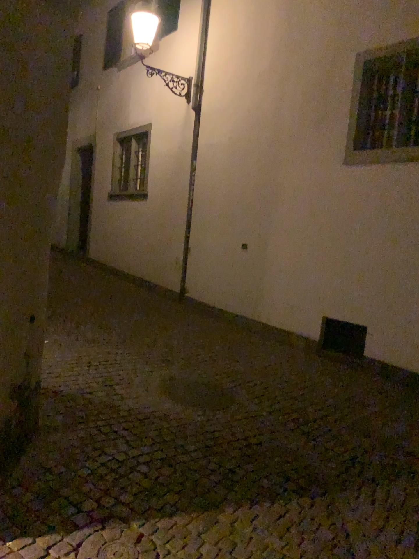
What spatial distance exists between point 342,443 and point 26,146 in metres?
3.11

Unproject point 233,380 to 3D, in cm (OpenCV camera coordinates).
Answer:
(26, 110, 482)

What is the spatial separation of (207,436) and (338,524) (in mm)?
1152

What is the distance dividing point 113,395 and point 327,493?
1956mm

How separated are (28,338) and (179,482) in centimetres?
131

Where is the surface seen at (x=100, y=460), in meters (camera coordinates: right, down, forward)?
(-0.70, 1.21, 3.00)

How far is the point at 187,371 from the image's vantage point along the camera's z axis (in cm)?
491

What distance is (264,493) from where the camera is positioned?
9.47 ft

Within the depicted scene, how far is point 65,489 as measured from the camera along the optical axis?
8.73 feet

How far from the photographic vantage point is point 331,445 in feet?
11.9

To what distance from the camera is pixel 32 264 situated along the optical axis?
2920 millimetres

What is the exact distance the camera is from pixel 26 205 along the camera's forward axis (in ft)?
9.18

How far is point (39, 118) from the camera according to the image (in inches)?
110

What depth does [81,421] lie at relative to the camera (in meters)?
3.49

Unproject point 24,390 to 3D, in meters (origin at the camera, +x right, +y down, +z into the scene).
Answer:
(-1.20, 0.76, 3.03)

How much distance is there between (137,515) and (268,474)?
0.99 metres

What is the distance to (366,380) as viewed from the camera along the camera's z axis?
495 cm
